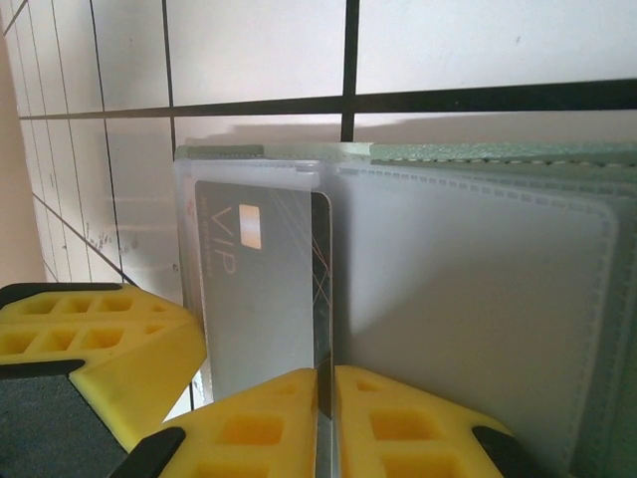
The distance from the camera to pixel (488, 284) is 2.5 in.
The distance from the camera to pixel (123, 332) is 4.8 in.
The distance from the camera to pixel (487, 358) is 2.6 in.
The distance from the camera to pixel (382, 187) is 3.0 in.
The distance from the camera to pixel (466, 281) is 2.6 in.
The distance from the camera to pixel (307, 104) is 3.9 in.
